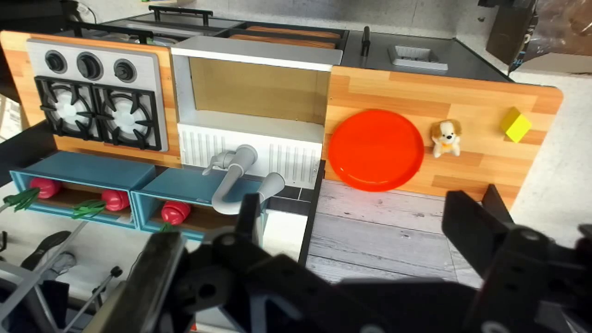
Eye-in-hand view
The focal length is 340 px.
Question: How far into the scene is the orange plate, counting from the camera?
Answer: around 0.690 meters

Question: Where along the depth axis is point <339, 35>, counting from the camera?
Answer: around 1.012 meters

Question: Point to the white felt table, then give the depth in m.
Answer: This photo doesn't show any white felt table.

